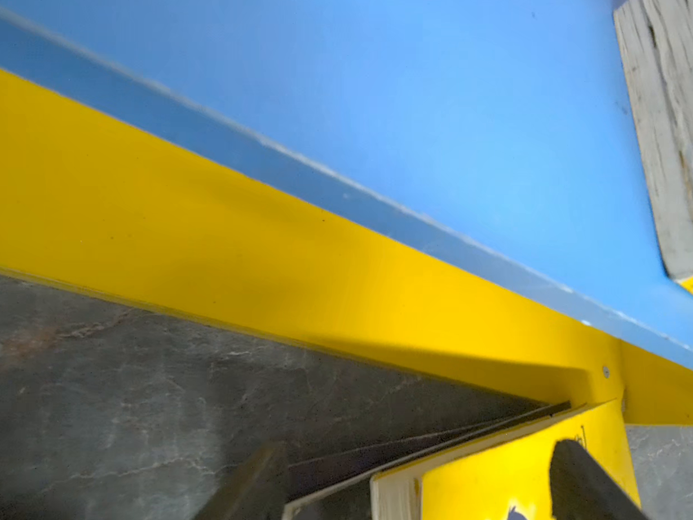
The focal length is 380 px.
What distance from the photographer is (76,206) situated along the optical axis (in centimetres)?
17.6

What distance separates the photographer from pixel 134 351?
17.8 centimetres

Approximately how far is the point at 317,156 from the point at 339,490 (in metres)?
0.115

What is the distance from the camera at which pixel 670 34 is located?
0.144 metres

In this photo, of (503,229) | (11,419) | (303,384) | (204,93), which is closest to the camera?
(204,93)

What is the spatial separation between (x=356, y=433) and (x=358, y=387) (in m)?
0.022

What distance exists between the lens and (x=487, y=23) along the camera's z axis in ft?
0.373

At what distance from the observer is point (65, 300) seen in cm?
17.3

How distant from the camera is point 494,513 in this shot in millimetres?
151

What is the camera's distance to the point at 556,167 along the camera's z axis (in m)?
0.108

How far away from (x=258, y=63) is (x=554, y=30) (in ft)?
0.418

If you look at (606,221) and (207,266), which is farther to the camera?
(207,266)

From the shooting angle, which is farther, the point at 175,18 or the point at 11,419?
the point at 11,419

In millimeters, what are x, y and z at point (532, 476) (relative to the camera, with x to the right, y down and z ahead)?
(89, 97, 172)

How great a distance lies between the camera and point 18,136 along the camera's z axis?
17.4cm

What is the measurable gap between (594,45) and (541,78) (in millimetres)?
63

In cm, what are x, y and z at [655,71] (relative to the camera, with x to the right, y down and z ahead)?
(13.7, -7.8, 14.6)

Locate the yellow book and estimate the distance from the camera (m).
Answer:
[479,500], 0.148 m
